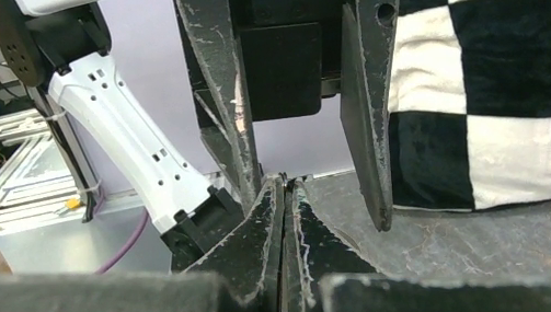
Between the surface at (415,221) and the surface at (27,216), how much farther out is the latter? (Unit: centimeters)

approx. 23.5 cm

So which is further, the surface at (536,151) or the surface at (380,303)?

the surface at (536,151)

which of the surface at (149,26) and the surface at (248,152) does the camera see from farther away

the surface at (149,26)

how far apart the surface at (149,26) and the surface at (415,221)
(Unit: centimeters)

approx. 48.5 cm

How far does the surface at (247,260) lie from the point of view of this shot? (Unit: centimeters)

approx. 8.5 cm

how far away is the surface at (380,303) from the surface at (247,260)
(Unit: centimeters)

approx. 5.5 cm

